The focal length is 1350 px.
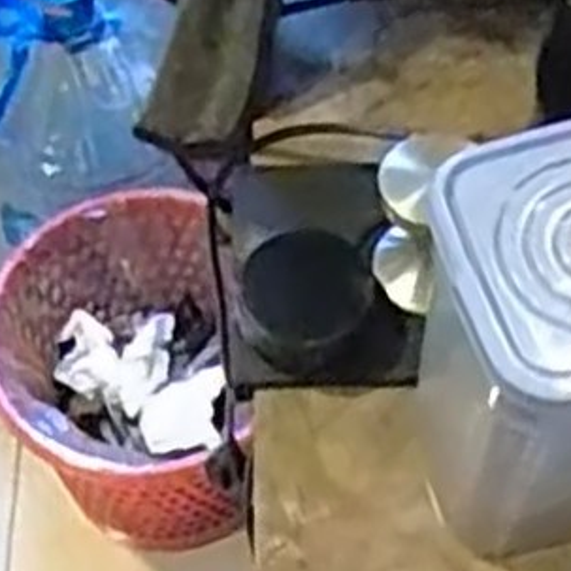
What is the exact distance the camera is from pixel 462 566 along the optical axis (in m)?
0.60

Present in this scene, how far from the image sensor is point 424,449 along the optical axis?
0.63 m

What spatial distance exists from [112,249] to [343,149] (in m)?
0.79

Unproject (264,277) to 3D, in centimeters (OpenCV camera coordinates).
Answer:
(-1.0, -0.4, 64.6)

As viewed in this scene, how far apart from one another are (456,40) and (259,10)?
11.9cm

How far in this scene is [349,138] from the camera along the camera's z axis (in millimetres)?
708

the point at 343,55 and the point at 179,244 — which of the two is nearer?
the point at 343,55

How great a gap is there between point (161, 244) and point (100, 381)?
0.17m

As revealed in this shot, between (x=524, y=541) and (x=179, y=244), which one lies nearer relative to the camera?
(x=524, y=541)

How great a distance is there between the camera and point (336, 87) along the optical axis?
2.428ft

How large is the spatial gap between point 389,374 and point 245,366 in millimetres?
70

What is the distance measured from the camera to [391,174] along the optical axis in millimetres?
618

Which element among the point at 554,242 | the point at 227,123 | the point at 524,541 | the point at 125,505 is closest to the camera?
the point at 554,242

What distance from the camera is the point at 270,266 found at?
64.4 centimetres

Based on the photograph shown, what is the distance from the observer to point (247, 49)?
2.354 ft

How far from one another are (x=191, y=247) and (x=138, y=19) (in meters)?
0.26

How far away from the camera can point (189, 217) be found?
145.9 cm

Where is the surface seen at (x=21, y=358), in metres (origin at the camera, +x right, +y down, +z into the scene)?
(-0.264, 0.074, 1.346)

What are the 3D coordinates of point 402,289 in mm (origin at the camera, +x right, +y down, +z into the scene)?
(58, 2, 673)

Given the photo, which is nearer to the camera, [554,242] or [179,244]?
[554,242]

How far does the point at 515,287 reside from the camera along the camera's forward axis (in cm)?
46.6

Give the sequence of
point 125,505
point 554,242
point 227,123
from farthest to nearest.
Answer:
point 125,505 → point 227,123 → point 554,242

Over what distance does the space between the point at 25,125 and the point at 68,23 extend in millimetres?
122
